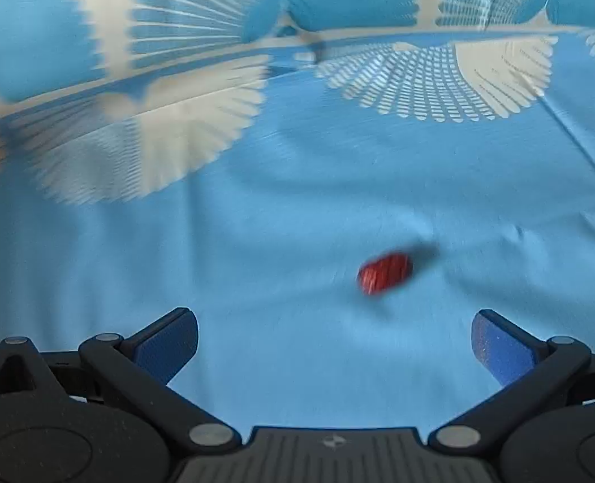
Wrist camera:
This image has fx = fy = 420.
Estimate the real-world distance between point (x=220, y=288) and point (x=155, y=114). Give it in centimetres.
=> 18.8
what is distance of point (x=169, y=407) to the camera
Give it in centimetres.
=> 7.3
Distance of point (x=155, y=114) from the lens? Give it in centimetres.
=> 35.2
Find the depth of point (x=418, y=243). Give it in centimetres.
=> 25.6
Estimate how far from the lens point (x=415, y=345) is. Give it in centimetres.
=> 22.1
